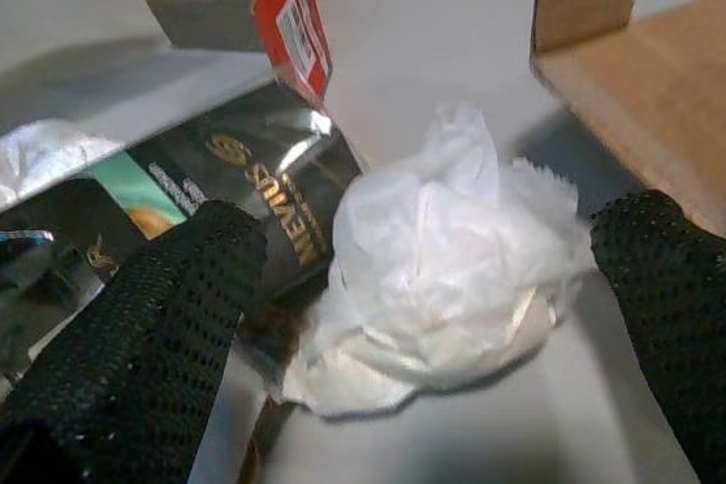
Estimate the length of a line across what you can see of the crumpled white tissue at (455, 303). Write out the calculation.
Actual span ≈ 4.4 cm
Endpoints: (335, 222), (526, 352)
Span in the image = sqrt((526 - 335)^2 + (352 - 222)^2) = 231 px
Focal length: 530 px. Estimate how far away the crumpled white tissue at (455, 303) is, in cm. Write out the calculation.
Depth = focal length * actual span / span in the image = 530 * 4.4 / 231 = 10.1 cm
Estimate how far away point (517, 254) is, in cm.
9.6
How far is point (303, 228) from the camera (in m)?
0.111
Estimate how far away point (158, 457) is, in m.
0.062
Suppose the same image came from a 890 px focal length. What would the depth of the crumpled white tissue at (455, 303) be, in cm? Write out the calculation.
Depth = focal length * actual span / span in the image = 890 * 4.4 / 231 = 17.0 cm
